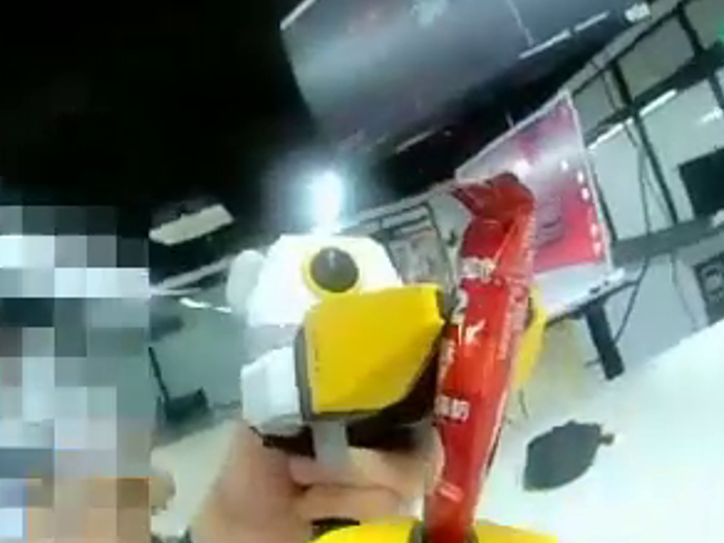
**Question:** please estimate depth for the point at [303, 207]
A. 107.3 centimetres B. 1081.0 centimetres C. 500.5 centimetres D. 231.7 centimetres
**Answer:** C

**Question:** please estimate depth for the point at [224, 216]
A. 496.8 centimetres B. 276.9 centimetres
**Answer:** A

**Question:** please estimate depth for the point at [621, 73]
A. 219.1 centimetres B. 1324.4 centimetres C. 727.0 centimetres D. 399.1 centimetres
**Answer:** D

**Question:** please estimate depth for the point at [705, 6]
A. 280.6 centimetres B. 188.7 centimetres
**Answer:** A

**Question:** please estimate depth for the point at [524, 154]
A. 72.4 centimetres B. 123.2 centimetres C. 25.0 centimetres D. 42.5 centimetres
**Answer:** A

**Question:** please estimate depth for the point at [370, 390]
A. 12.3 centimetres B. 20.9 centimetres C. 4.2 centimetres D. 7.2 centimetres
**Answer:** A

